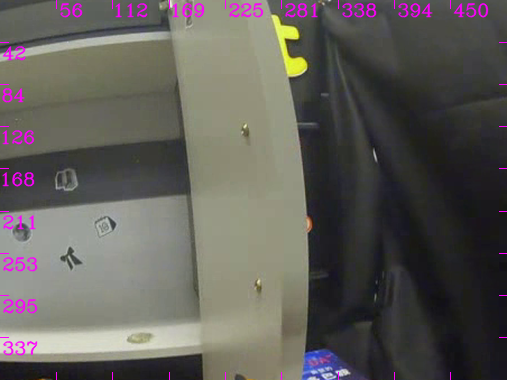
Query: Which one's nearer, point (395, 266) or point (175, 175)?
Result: point (175, 175)
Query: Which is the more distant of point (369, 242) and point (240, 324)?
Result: point (369, 242)
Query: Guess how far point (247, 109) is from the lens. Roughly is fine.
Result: approximately 20 cm
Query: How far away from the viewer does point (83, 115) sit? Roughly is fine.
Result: approximately 60 cm
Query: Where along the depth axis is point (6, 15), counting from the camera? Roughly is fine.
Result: approximately 43 cm
